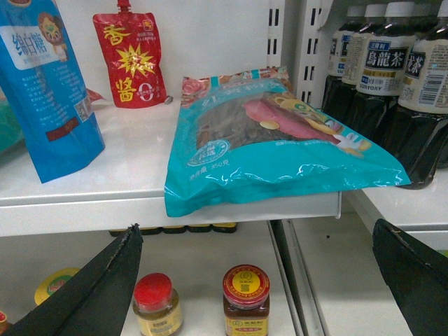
the teal snack bag @ (274, 143) depth: 255 millimetres.
the teal snack bag @ (274, 143) horizontal offset from tool tip: Right: 33 millimetres.
